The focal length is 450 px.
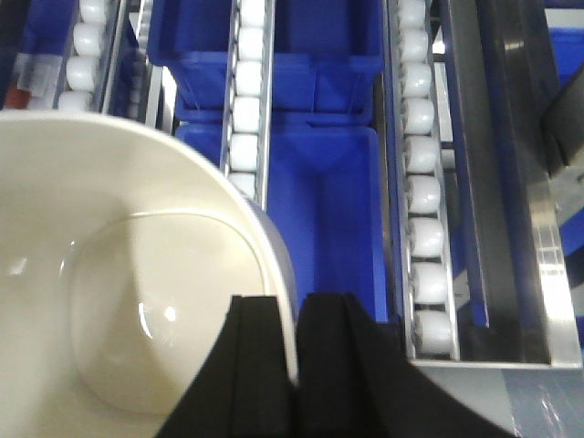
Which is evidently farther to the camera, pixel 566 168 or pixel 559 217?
pixel 559 217

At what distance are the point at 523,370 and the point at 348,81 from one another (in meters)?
0.51

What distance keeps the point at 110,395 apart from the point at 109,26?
0.36 meters

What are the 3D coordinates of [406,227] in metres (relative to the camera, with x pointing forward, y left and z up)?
(0.365, -0.092, -0.020)

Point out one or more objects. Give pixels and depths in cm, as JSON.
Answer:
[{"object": "white bin", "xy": [119, 301], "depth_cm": 18.3}]

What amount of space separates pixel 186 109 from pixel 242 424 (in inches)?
31.07

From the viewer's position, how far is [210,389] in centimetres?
8.1

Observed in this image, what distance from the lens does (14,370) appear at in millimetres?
161

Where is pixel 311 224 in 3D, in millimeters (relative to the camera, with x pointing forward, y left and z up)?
(923, -40, -42)

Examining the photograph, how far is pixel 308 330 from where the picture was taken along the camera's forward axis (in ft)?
0.33

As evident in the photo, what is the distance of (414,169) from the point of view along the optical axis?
0.38 meters

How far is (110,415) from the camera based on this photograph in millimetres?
171

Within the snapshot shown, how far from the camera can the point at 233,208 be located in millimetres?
166

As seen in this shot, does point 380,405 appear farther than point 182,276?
No

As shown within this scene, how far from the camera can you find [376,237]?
74.8cm

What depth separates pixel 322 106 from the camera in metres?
0.80

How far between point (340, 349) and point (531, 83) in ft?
1.17

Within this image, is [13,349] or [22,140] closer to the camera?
[22,140]
